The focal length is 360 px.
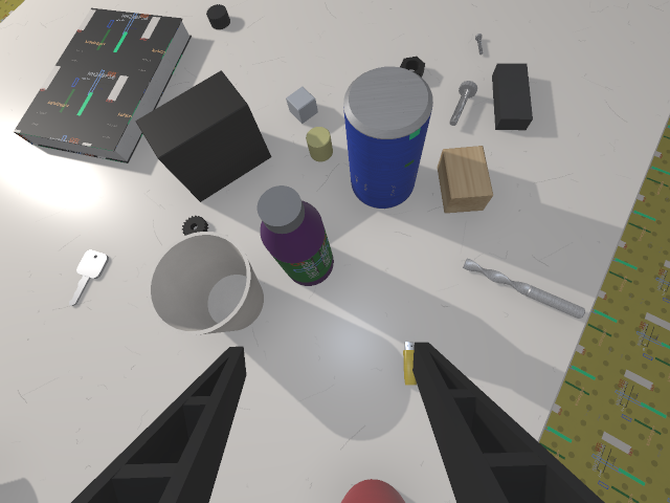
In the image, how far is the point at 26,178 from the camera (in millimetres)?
422

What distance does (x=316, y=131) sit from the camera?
14.63 inches

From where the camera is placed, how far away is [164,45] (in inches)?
17.21

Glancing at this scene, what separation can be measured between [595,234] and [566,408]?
69.8cm

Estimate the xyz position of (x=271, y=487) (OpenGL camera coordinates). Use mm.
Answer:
(-52, -194, -294)

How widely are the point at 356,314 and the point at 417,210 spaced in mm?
123

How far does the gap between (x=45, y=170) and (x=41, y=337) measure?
201mm

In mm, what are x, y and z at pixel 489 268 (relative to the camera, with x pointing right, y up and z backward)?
(145, -16, -336)

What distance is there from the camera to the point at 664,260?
0.927 meters

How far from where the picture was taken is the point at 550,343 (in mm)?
310

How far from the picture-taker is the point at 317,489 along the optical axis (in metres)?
0.290

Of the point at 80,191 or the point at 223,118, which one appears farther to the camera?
the point at 80,191

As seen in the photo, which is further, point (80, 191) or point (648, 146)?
point (80, 191)

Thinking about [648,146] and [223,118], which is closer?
[223,118]

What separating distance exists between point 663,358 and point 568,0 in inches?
33.87

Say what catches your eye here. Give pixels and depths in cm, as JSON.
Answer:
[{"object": "cylinder", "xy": [319, 144], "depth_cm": 36.6}, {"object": "bottle", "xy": [294, 236], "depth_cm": 25.0}, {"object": "block", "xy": [464, 179], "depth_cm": 33.0}, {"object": "plug", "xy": [408, 363], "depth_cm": 30.8}, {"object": "box", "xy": [205, 136], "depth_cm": 32.2}, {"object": "can", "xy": [385, 133], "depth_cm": 25.3}]

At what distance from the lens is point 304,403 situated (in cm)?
31.2

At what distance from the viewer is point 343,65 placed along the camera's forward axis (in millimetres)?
433
